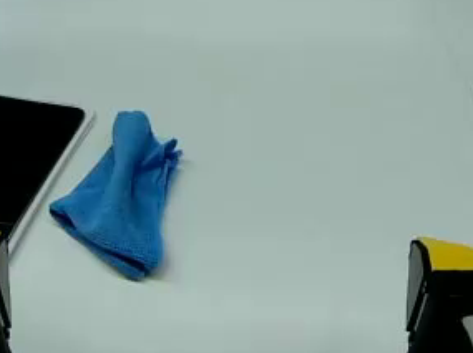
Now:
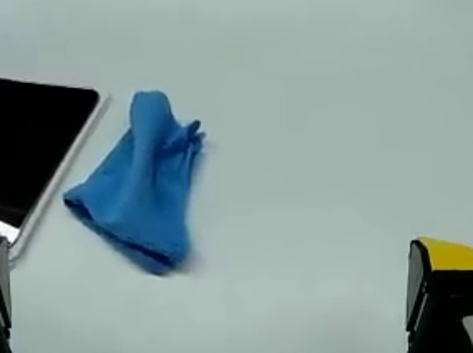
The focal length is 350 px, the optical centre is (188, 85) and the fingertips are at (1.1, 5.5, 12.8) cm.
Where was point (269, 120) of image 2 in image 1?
[245, 138]
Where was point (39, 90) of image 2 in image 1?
[28, 106]
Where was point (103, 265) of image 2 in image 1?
[85, 272]
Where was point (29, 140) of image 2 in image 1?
[18, 154]
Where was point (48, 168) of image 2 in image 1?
[36, 180]
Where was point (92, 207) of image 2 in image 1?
[75, 218]
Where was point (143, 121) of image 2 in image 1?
[124, 139]
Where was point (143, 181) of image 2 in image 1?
[122, 194]
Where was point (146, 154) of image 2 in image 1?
[125, 169]
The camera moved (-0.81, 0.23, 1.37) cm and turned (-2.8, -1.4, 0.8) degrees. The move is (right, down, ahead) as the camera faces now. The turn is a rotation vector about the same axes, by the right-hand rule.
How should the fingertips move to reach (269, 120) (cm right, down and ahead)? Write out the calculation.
Same point in image 1: (245, 138)
Lens distortion: too large to triangulate
Depth: about 24.2 cm
Right of the camera = (x - centre x) * depth / focal length = (269 - 188) * 24.2 / 350 = 5.6 cm
Down from the camera = (y - centre y) * depth / focal length = (120 - 85) * 24.2 / 350 = 2.4 cm
Offset = (right, down, depth) - fingertips = (5.6, 2.4, 24.2) - (1.1, 5.5, 12.8) = (4.5, -3.1, 11.4) cm
Would closing now pinch that exact spot? no
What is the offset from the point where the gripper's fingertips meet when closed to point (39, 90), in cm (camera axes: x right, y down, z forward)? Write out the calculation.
Same point in image 1: (28, 106)
Lens distortion: too large to triangulate
Depth: about 30.3 cm
Right of the camera: about -13.9 cm
Down from the camera: about 0.4 cm
Offset = (right, down, depth) - fingertips = (-13.9, 0.4, 30.3) - (1.1, 5.5, 12.8) = (-15.0, -5.1, 17.5) cm
Would closing now pinch that exact spot? no
